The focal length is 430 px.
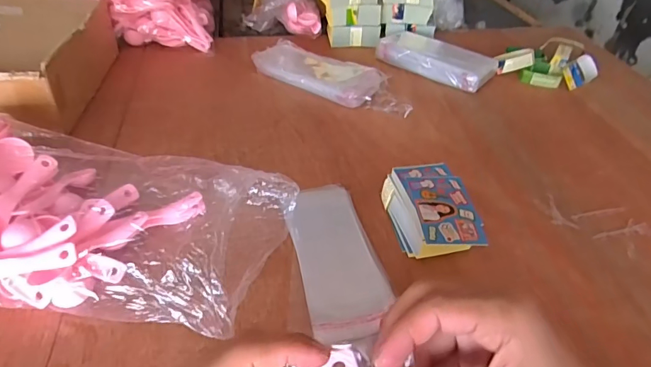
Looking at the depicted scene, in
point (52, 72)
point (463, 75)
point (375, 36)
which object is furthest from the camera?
point (375, 36)

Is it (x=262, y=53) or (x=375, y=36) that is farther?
(x=375, y=36)

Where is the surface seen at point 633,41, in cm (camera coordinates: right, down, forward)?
(104.1, -47.8, 146.5)

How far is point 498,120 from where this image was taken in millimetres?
693

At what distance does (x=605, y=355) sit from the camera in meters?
0.396

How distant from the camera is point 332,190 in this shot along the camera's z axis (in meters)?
0.523

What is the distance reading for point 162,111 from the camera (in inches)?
26.15

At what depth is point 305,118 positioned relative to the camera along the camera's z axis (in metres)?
0.663

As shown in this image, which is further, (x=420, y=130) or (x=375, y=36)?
(x=375, y=36)

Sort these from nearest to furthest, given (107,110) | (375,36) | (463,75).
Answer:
1. (107,110)
2. (463,75)
3. (375,36)

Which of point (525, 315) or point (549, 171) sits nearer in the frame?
point (525, 315)

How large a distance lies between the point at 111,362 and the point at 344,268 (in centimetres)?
22.2

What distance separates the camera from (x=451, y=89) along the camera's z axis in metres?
0.747

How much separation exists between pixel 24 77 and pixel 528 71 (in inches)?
30.81

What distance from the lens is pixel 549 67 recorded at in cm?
80.3

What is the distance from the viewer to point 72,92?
0.612 m

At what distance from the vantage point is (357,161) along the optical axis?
585mm

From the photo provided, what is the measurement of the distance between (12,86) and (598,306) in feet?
2.340

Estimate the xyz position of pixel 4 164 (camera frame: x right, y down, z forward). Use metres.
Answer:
(-0.338, -0.020, 0.451)

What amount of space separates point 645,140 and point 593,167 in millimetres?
138

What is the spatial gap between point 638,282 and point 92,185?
2.000ft

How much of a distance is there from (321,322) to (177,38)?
64.8 centimetres

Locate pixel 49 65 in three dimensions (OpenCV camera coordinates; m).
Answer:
(-0.352, -0.150, 0.546)
